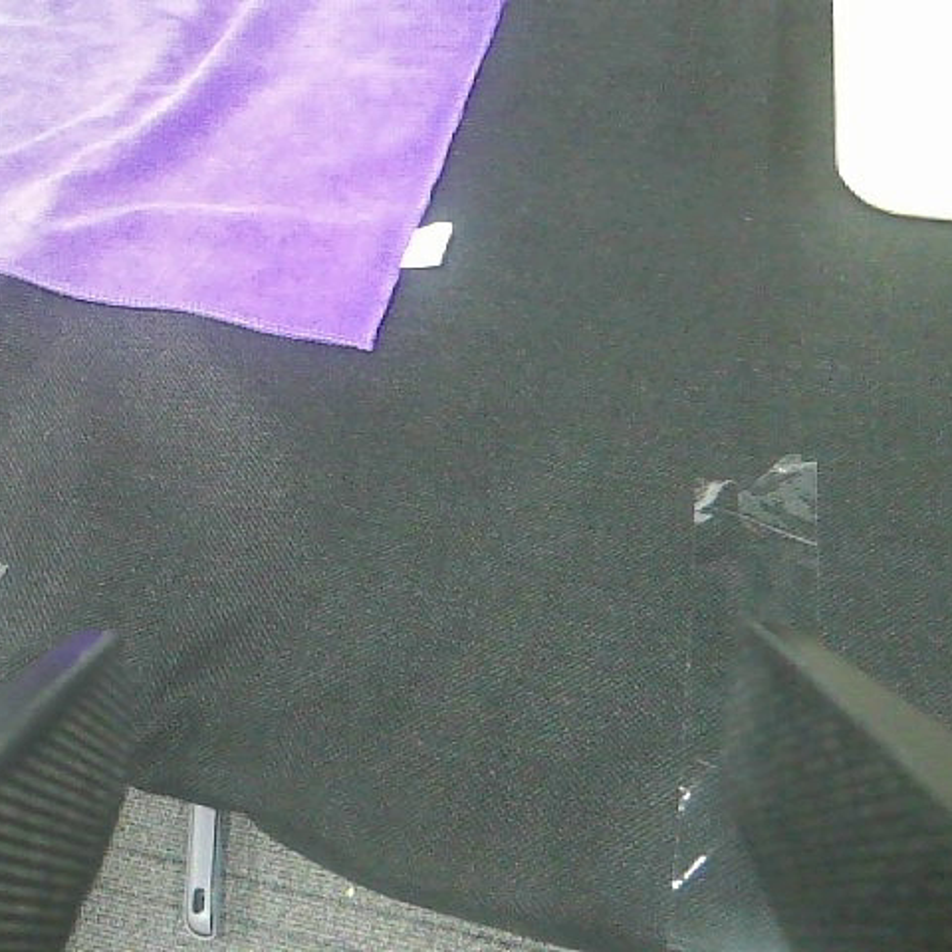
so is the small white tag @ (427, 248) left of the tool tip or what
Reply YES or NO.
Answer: NO
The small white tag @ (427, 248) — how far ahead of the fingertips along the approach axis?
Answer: 34.3 centimetres
